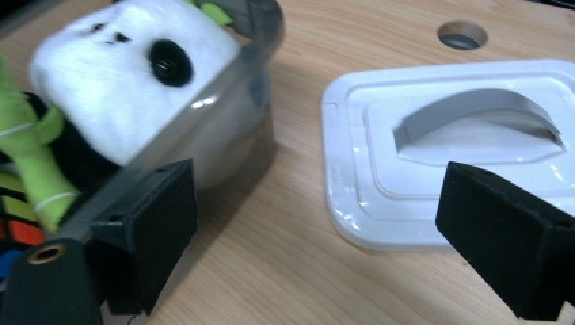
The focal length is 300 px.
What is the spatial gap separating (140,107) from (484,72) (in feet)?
0.98

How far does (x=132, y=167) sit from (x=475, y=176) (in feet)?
0.35

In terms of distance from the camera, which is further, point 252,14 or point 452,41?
point 452,41

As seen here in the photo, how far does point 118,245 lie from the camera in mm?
62

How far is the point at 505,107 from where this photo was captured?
20.9 centimetres

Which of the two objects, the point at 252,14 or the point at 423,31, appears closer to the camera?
the point at 252,14

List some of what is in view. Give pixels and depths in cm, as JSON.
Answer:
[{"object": "lid", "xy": [380, 176], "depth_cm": 23.9}]

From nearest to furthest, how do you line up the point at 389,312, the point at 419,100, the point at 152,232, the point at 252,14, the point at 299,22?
the point at 152,232 → the point at 252,14 → the point at 389,312 → the point at 419,100 → the point at 299,22

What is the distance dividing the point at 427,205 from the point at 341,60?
17.5 cm

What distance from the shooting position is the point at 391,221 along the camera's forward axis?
219 mm

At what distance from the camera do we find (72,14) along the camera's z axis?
7.78 inches

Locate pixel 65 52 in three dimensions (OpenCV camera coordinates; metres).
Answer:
(-0.114, -0.057, 0.151)

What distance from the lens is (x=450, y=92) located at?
0.28m

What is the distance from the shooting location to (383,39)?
0.32 metres

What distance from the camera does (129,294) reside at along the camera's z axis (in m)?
0.07

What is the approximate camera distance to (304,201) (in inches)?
9.32

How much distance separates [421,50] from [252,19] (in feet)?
0.70

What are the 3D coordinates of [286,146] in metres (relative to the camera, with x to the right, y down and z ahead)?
(0.000, -0.014, 0.265)
